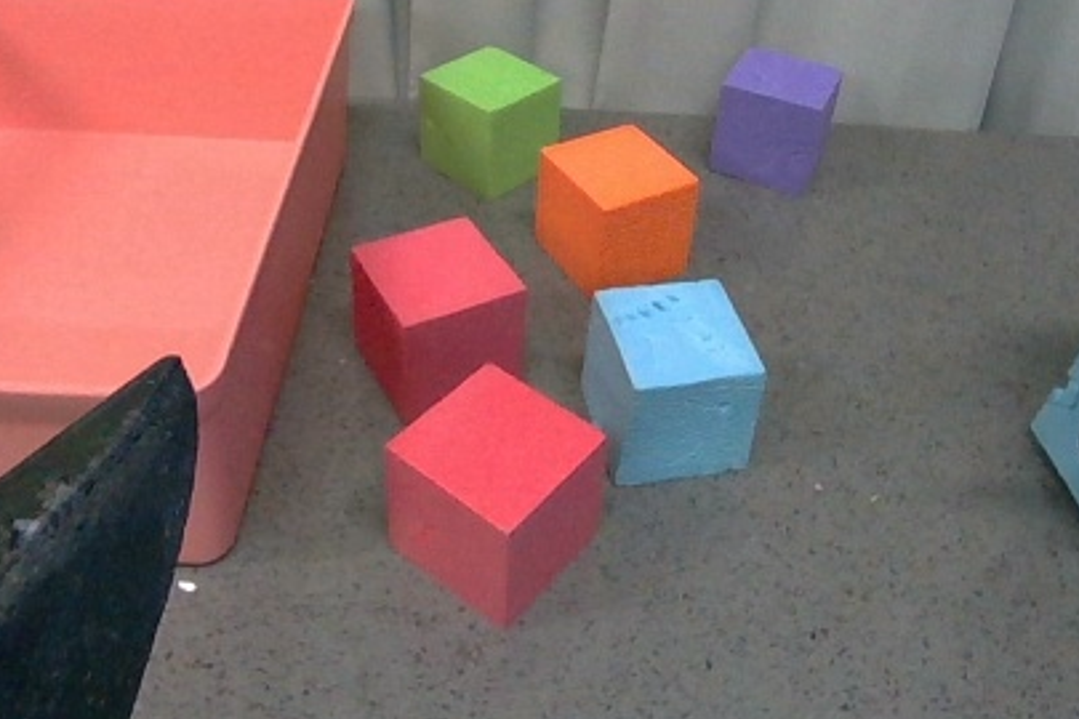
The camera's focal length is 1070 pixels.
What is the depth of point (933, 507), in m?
0.451
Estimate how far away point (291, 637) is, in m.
0.383
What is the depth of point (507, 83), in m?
0.616
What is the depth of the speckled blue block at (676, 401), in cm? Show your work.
Real size ~ 8.4 cm
Opposite edges: (661, 282), (686, 478)
Size in pixels = sqrt((686 - 661)**2 + (478 - 282)**2) = 198 px
Depth = focal length * real size / size in pixels = 1070 * 8.4 / 198 = 45.4 cm
